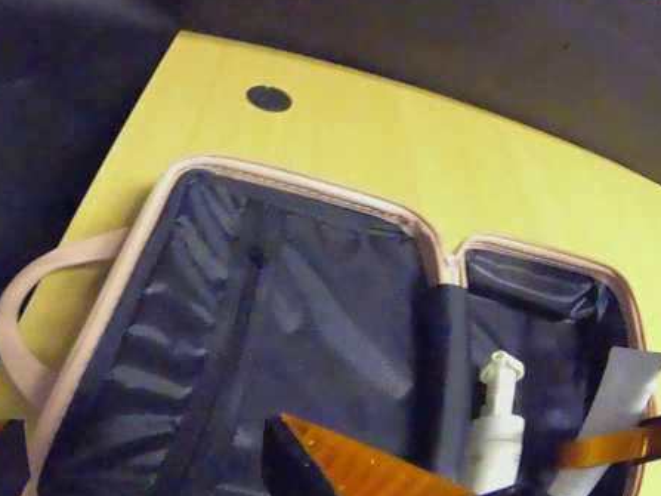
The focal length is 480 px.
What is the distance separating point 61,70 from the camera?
532 millimetres

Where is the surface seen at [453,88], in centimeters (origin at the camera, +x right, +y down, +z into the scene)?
(19.8, -25.3, 66.0)

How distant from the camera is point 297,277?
0.34 metres

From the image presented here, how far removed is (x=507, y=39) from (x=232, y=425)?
0.58 meters

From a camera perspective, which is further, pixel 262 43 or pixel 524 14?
pixel 262 43

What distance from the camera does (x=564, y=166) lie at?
68.3 cm

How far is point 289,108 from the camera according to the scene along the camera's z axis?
564 mm

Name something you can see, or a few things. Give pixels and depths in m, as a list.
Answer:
- pump bottle (497, 419): 0.323 m

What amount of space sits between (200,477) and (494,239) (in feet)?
1.00

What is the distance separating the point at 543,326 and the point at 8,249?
72.6 cm

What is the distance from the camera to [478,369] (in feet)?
1.23

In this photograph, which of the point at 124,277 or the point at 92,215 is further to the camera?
the point at 92,215

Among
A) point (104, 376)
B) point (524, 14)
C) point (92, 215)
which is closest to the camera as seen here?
point (104, 376)

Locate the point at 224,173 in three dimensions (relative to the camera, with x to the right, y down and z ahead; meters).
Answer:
(-0.082, -0.066, 0.366)

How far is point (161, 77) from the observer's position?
0.54m

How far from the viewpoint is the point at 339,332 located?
1.073 feet

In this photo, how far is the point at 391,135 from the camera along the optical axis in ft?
1.92

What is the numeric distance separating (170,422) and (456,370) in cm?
18.8
